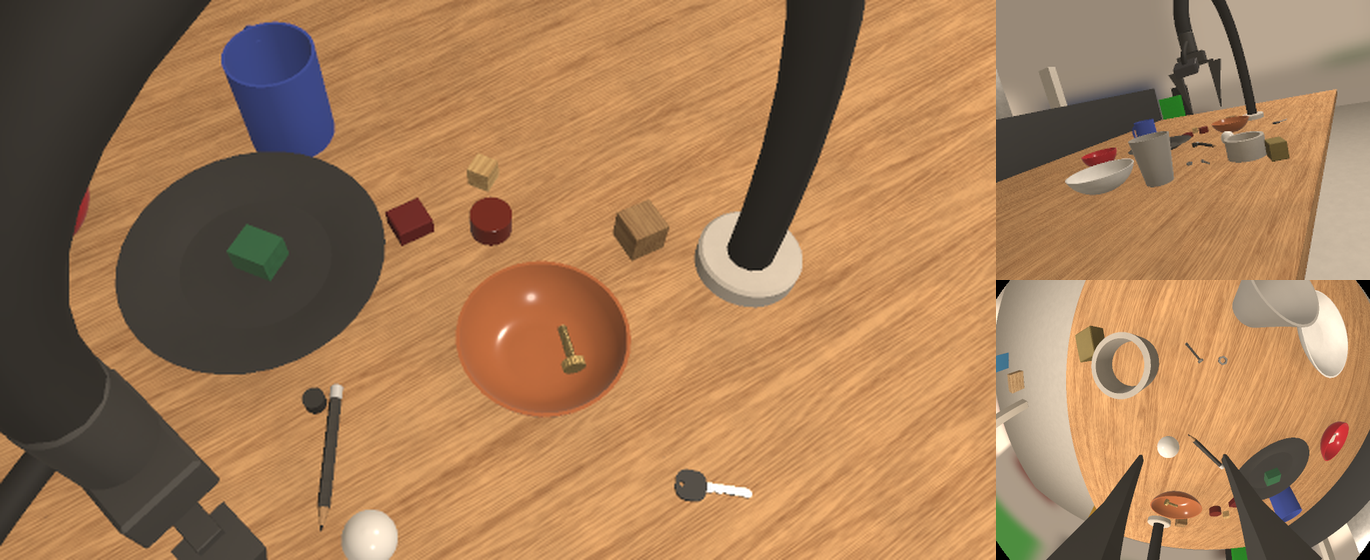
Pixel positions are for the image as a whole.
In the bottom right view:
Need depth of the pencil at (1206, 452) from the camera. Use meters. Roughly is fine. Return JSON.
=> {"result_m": 0.26}
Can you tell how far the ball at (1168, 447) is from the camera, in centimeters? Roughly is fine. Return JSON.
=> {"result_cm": 23}
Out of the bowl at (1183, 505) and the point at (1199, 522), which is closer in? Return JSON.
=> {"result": "bowl at (1183, 505)"}
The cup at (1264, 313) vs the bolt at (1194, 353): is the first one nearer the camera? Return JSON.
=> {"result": true}
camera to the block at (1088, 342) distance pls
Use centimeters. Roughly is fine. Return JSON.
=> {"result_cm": 15}
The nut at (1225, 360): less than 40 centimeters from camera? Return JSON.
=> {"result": true}
